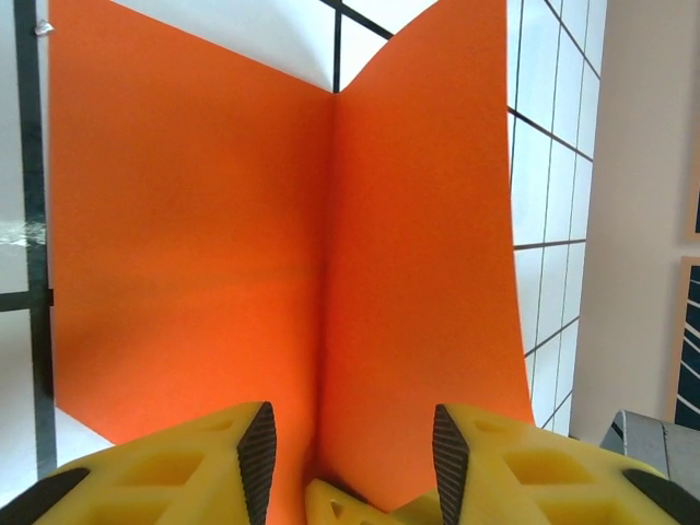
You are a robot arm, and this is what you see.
1. Given the point at (x=478, y=475) and the point at (x=173, y=86), return the one closer to the camera.
point at (x=478, y=475)
2. Taking depth into account, what's the distance between the point at (x=478, y=475) and the sheet at (x=198, y=242) in cm? Leave out the unit.
9.7
3. Now determine: the point at (x=352, y=207) or the point at (x=173, y=266), which is farther from the camera?
point at (x=352, y=207)
4. how far away is the point at (x=604, y=195) from the camera in this shot
Give it in cm. Leave out the unit.
60.2
5. dist the point at (x=173, y=266) to the point at (x=604, y=195) in cm? Leave out the unit.
63.8
6. Tell me the distance between the camera and the point at (x=241, y=229). Give it in cm. Leave out the unit.
13.8
